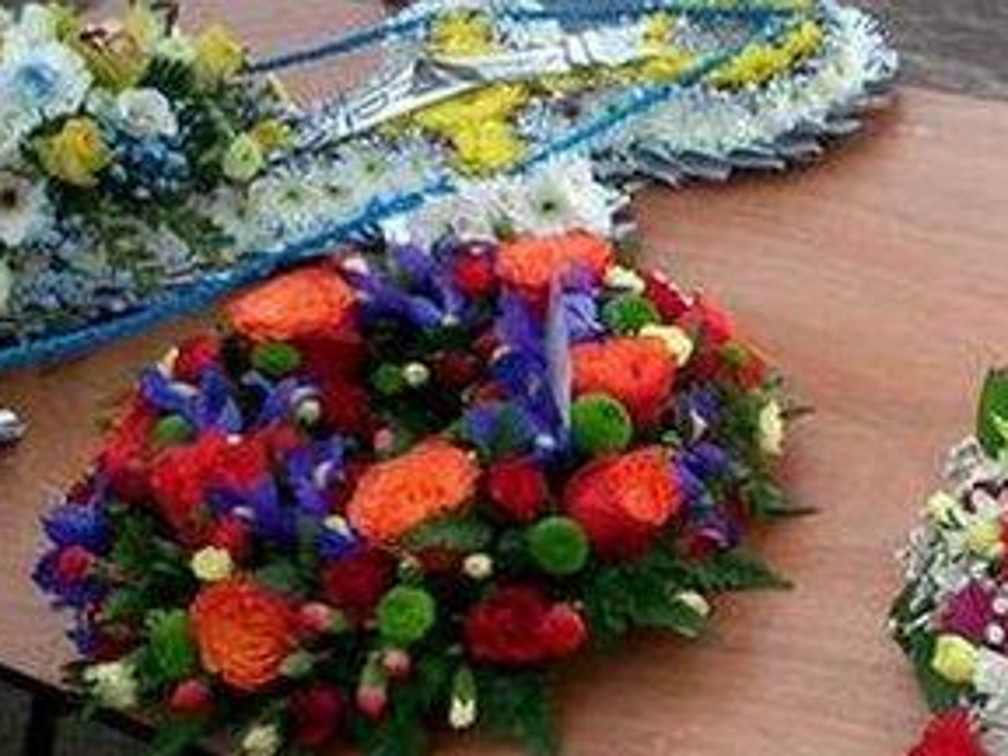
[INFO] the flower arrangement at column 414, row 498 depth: 1.21 meters.
